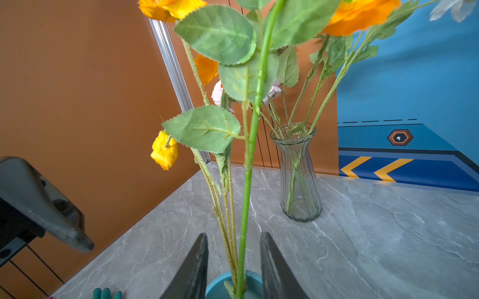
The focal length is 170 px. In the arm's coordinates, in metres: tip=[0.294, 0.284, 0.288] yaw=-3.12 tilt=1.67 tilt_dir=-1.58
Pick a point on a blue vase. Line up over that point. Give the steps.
Blue vase: at (253, 279)
Going straight down, the gripper lands: below the picture
Gap right in the picture ≈ 0.000 m
Gap up in the picture ≈ 0.019 m
Picture right, in the arm's axes = (cos(yaw), sin(yaw)) = (cos(-3.12), sin(-3.12)) = (-1.000, -0.022)
Picture up, in the arm's axes = (-sin(yaw), cos(yaw)) = (0.022, -1.000)
Move = gap right · picture right + gap up · picture up = 0.000 · (-1.000, -0.022) + 0.019 · (0.022, -1.000) = (0.000, -0.019) m
New position = tip + move = (0.294, 0.284) + (0.000, -0.019) = (0.294, 0.265) m
Length of the move = √(0.000² + (-0.019)²) = 0.019 m
Lined up already (within 0.02 m)? 0.019 < 0.02, so yes
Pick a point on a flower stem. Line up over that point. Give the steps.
Flower stem: at (240, 268)
Going straight down, the gripper lands: below the picture
Gap right in the picture ≈ -0.006 m
Gap up in the picture ≈ 0.014 m
Picture right, in the arm's axes = (cos(yaw), sin(yaw)) = (cos(-3.12), sin(-3.12)) = (-1.000, -0.022)
Picture up, in the arm's axes = (-sin(yaw), cos(yaw)) = (0.022, -1.000)
Move = gap right · picture right + gap up · picture up = -0.006 · (-1.000, -0.022) + 0.014 · (0.022, -1.000) = (0.006, -0.014) m
New position = tip + move = (0.294, 0.284) + (0.006, -0.014) = (0.300, 0.270) m
Length of the move = √(0.006² + (-0.014)²) = 0.015 m
Lined up already (within 0.02 m)? 0.015 < 0.02, so yes
